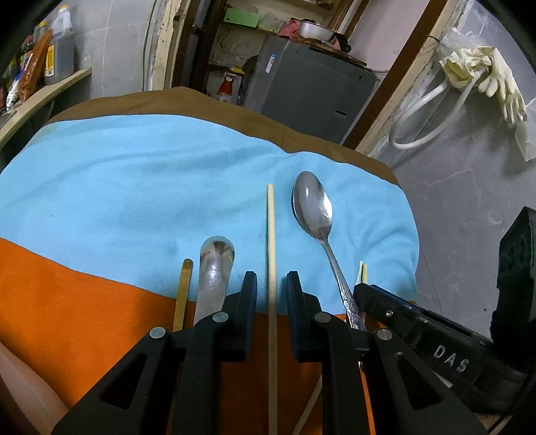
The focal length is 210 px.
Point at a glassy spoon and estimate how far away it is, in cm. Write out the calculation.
Pixel: (214, 264)
Endpoints: (198, 279), (228, 282)
Size in pixels = √((228 − 198)² + (282 − 279)²) = 30 px
Physical size ≈ 1.8 cm
Depth = focal length × physical size / size in pixels = 210 × 1.8 / 30 = 12.6 cm
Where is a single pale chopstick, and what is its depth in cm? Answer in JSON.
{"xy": [270, 241], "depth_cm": 14.0}
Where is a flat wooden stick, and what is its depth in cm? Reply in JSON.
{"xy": [183, 291], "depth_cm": 10.7}
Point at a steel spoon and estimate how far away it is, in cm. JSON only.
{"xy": [313, 207], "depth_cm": 15.8}
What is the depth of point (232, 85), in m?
1.202
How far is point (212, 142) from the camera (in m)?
0.159
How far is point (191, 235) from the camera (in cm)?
12.6
